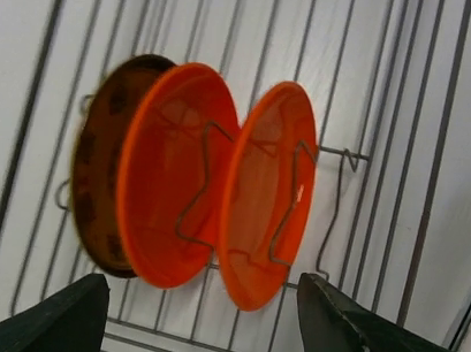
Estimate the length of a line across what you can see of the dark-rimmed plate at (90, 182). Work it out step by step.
True size ≈ 12.7 cm
Edges: (94, 263), (134, 56)
Apparent size = √((134 − 94)² + (263 − 56)²) = 211 px
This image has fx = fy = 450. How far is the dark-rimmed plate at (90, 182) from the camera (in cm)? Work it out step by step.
Distance from the camera = focal length × true size / apparent size = 450 × 12.7 / 211 = 27.1 cm
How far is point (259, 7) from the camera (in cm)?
38.1
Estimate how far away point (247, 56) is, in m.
0.38
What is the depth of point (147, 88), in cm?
28.8
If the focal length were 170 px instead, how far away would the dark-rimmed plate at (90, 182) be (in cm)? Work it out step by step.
Distance from the camera = focal length × true size / apparent size = 170 × 12.7 / 211 = 10.2 cm
